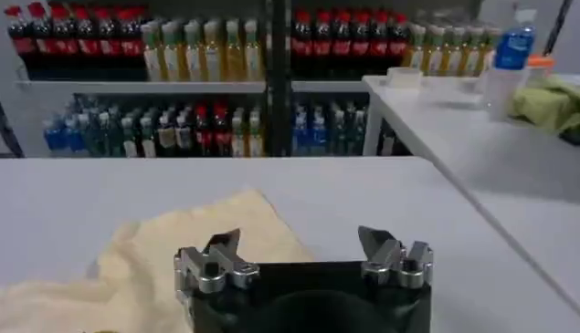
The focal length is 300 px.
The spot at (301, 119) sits 48.8 in from the camera.
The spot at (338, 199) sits 14.5 in from the camera.
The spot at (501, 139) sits 21.7 in from the camera.
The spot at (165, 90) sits 44.8 in from the camera.
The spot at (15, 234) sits 12.0 in from the camera.
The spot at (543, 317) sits 9.1 in from the camera.
